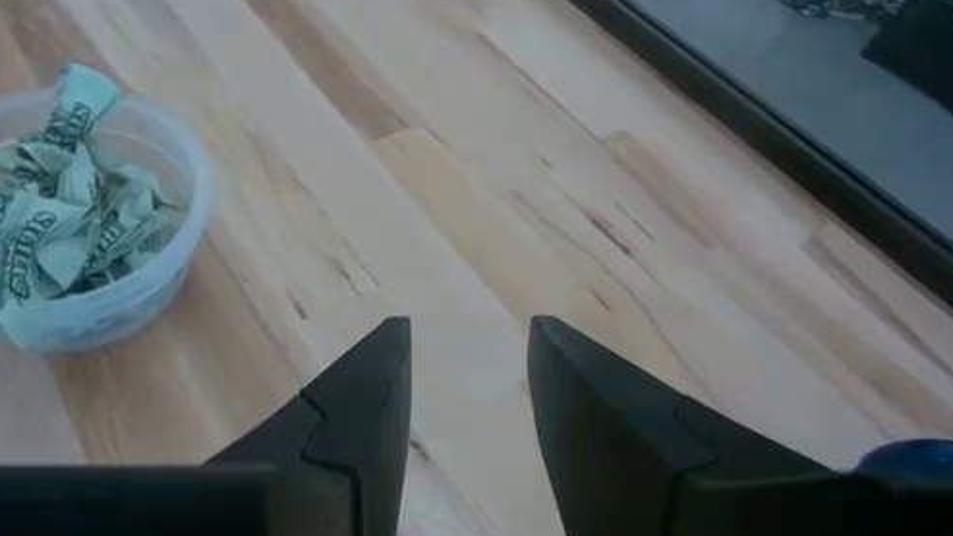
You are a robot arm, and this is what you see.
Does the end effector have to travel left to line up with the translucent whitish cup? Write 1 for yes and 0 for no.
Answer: 1
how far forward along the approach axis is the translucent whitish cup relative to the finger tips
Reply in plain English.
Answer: Depth-wise, along the approach, the translucent whitish cup lies in front of the fingers by 84mm.
